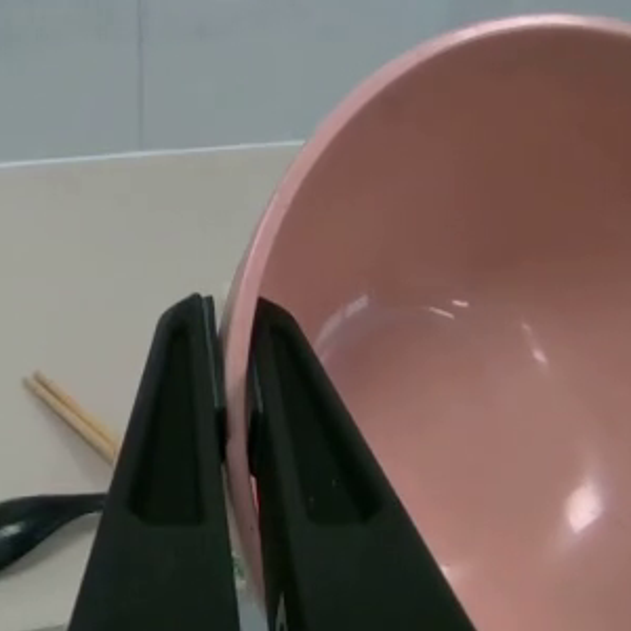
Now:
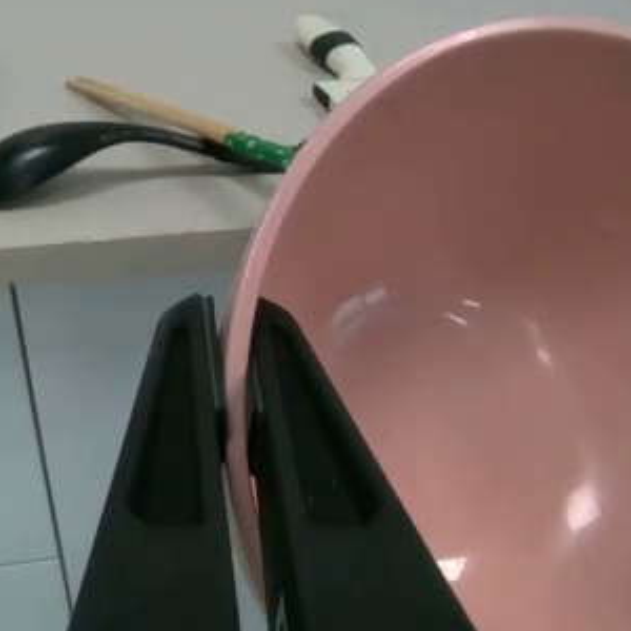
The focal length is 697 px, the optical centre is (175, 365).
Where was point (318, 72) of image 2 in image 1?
hidden
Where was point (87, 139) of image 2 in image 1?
[56, 512]
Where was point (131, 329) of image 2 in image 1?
out of view
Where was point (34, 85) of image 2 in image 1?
out of view
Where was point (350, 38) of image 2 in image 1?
hidden
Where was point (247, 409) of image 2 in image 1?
on the gripper
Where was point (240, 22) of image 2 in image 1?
[180, 259]
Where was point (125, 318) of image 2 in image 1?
out of view
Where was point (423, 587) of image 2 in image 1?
on the gripper
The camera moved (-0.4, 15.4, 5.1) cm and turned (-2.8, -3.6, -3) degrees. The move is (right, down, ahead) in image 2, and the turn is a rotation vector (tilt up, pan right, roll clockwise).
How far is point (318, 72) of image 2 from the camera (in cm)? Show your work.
In image 1: hidden, so can't triangulate
Estimated depth ≈ 44.8 cm
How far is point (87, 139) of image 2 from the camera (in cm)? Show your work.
In image 1: (56, 512)
Lens distortion: small
Without the rotation = (56, 512) rotated by (2.8, 3.6, 3) degrees = (95, 470)
Disparity in y = 470 − 139 = 331 px
Pixels from centre = 470 − 365 = 105 px
Depth = (focal length × move down − pixels from centre × move ahead) / disparity = (697 × 15.4 − 105 × 5.1) / 331 = (10733.8 − 535.5) / 331 = 10198.3 / 331 = 30.8 cm
